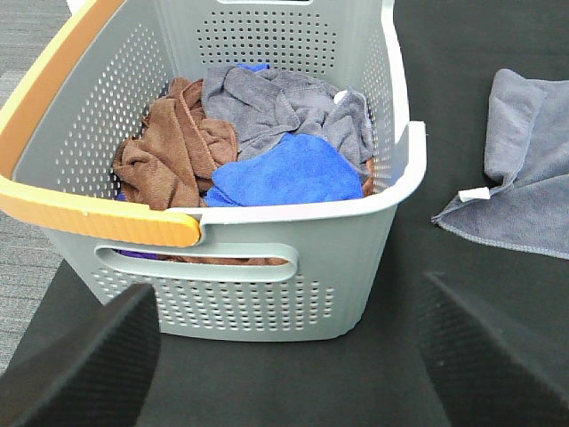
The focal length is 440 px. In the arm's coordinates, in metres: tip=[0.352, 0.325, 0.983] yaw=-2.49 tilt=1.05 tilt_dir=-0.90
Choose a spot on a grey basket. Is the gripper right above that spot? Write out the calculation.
Grey basket: at (293, 258)
Going straight down, the gripper lands: below the picture
Gap right in the picture ~ 0.004 m
Gap up in the picture ~ 0.080 m
Picture right, in the arm's axes = (cos(yaw), sin(yaw)) = (cos(-2.49), sin(-2.49)) = (-0.795, -0.606)
Picture up, in the arm's axes = (-sin(yaw), cos(yaw)) = (0.606, -0.795)
Move = gap right * picture right + gap up * picture up = 0.004 * (-0.795, -0.606) + 0.080 * (0.606, -0.795) = (0.045, -0.066) m
Goal = tip + move = (0.352, 0.325) + (0.045, -0.066) = (0.397, 0.259) m
Distance to move = sqrt(0.045**2 + (-0.066)**2) = 0.080 m
Lined up (within 0.02 m)? 0.080 >= 0.02, so no
